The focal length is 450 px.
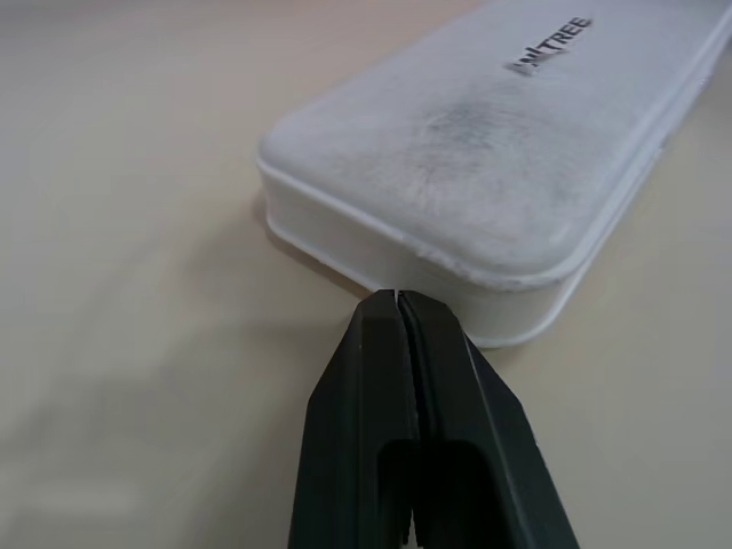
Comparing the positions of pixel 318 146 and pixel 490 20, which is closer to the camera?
pixel 318 146

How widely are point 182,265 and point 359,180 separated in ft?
0.20

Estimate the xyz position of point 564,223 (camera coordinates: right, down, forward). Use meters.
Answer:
(0.038, -0.010, 0.086)

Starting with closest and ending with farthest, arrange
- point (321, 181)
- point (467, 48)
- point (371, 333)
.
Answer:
point (371, 333), point (321, 181), point (467, 48)

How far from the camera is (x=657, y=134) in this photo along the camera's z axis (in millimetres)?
116

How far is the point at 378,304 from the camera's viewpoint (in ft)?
0.27

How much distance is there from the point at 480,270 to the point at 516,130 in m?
0.04

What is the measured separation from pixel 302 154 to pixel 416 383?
61 millimetres

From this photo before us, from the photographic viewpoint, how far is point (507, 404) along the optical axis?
6.4cm

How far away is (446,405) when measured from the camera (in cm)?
6.0

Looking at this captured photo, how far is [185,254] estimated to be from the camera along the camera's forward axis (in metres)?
0.13

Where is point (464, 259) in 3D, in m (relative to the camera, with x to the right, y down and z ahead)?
(0.018, -0.003, 0.083)

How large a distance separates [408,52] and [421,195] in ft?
0.24

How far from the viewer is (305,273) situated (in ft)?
0.40

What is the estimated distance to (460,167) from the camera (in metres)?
0.10

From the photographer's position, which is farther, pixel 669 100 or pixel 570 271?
pixel 669 100

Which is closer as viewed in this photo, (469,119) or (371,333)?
(371,333)

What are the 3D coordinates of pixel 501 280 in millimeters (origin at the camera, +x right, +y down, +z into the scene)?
(24, 1, 81)

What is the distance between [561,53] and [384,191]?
8.7cm

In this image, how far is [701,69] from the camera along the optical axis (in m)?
0.15

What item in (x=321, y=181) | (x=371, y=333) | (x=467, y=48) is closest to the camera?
(x=371, y=333)

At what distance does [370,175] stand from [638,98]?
8.1 cm

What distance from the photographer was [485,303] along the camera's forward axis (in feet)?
0.28
